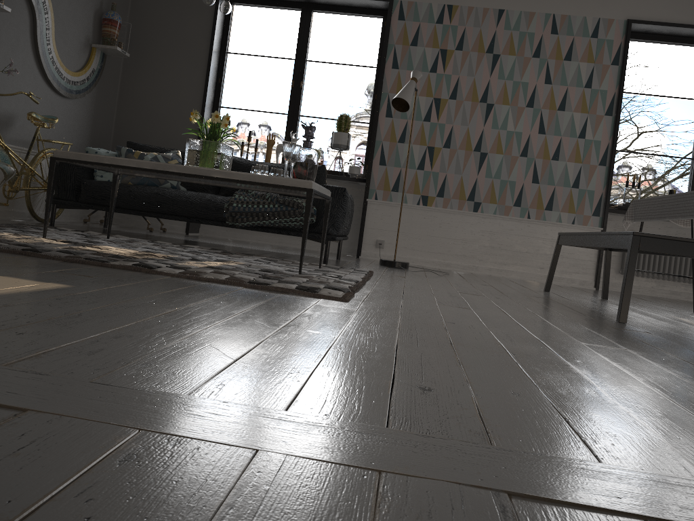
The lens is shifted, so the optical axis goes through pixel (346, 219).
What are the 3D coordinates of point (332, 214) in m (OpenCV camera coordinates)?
(-0.11, -0.04, 4.39)

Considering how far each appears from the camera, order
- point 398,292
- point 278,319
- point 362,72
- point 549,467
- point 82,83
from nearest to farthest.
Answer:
point 549,467 → point 278,319 → point 398,292 → point 82,83 → point 362,72

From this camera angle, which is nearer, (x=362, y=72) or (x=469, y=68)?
(x=469, y=68)

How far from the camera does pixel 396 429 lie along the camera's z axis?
0.92 meters

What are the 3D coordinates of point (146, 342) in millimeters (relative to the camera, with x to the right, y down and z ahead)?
(-424, 260, 1266)

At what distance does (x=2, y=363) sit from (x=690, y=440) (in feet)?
3.90

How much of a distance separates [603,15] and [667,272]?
2.60 metres

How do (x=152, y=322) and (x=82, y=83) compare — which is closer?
(x=152, y=322)

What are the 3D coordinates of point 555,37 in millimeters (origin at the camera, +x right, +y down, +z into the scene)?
(2041, -1779, 5871)

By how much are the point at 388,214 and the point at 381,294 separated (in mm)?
3211

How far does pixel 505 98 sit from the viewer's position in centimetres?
591

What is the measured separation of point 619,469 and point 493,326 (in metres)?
1.40

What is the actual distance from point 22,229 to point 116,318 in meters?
2.65

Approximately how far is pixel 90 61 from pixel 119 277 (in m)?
4.17

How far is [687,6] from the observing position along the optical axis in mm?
5748

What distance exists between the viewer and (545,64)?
5.87 meters

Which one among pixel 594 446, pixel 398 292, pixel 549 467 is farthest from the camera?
pixel 398 292

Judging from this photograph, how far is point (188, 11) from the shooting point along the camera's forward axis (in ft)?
20.6

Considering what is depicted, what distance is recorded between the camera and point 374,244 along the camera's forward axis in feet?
19.7

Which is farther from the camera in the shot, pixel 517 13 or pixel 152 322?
pixel 517 13

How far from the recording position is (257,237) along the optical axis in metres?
6.41

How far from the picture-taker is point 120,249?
10.6ft

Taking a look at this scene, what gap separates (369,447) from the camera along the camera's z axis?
820mm
